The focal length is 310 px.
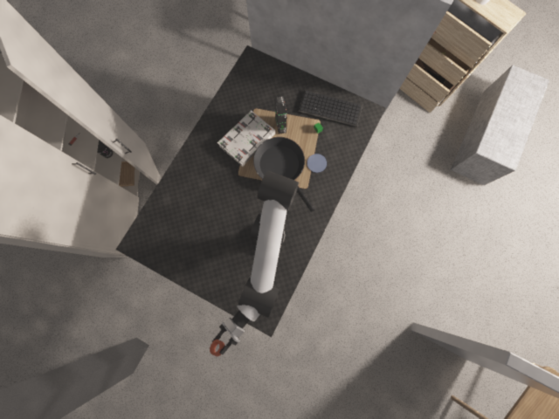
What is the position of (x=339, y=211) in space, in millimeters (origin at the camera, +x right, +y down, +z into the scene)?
(427, 16, 2219)

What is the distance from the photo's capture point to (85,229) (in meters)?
1.621

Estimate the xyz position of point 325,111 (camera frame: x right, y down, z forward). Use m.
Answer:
(0.226, -0.485, 1.535)

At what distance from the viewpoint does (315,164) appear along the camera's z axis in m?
1.483

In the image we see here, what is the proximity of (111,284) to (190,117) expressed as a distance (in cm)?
132.9

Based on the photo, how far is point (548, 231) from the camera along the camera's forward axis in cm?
218.2

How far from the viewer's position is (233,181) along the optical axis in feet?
4.829

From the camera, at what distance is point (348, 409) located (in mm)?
1932

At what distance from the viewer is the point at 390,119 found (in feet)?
7.816

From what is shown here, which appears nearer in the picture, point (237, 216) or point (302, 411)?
point (237, 216)

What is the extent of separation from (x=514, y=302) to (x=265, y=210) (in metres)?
2.015

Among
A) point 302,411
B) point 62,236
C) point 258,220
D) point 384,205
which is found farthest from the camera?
point 384,205

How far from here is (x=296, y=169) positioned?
1477 millimetres

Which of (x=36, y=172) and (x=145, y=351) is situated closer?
(x=36, y=172)

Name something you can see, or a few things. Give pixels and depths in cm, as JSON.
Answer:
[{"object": "coaster", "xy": [316, 163], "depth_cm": 148.4}, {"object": "box", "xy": [280, 114], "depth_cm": 135.1}, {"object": "book", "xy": [246, 138], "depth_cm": 148.3}, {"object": "pan", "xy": [281, 161], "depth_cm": 148.8}]

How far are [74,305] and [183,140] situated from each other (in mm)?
1363

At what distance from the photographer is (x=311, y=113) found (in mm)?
1535

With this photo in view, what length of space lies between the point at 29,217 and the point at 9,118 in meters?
0.393
